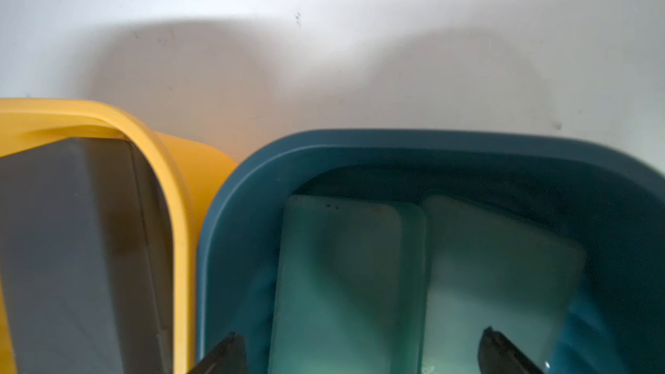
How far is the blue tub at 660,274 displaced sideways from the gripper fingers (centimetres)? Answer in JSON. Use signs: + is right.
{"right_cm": 9.2}
